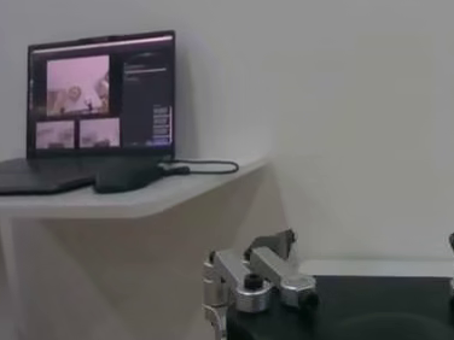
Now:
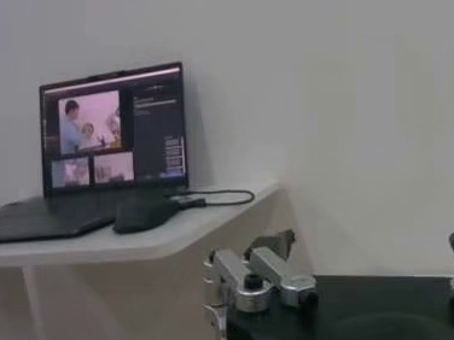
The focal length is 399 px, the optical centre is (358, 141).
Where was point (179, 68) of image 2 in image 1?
[171, 36]
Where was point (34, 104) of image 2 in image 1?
[23, 64]
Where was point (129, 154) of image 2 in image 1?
[116, 120]
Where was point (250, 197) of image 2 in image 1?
[234, 167]
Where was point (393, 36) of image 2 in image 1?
[389, 18]
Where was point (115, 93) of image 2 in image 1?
[105, 58]
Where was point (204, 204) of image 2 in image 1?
[188, 172]
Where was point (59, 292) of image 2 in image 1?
[38, 255]
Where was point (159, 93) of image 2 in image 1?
[150, 60]
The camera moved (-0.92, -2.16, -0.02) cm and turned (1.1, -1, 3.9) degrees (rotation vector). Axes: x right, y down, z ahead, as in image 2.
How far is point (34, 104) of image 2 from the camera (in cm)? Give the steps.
In image 1: (23, 64)
Lens distortion: too large to triangulate
Depth: about 93.5 cm
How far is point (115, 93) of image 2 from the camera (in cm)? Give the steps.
In image 1: (105, 58)
Lens distortion: small
Corrected for the turn = (105, 58) rotated by (-1.1, 1, -3.9) degrees = (111, 84)
Parallax in y = 84 - 93 = -9 px, too small to triangulate
Depth: about 84.1 cm
